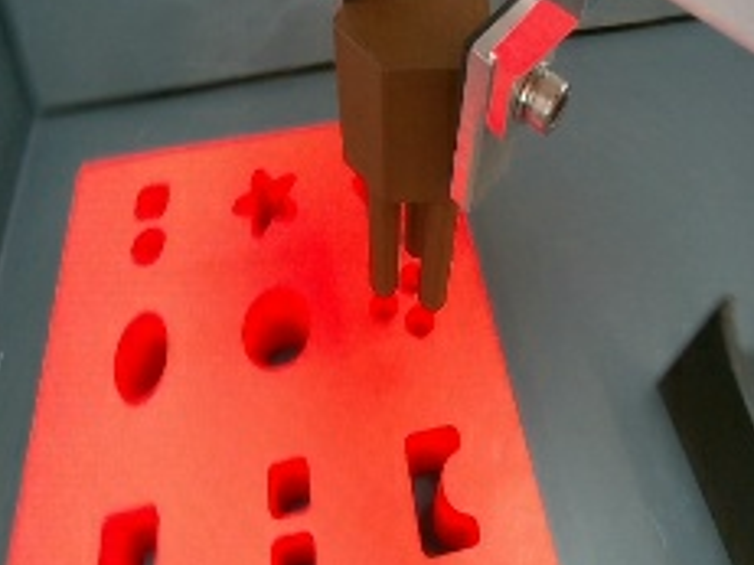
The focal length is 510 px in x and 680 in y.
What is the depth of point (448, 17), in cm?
13.1
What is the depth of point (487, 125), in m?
0.113
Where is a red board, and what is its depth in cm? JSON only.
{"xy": [210, 504], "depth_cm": 22.6}
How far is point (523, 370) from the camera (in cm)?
31.3
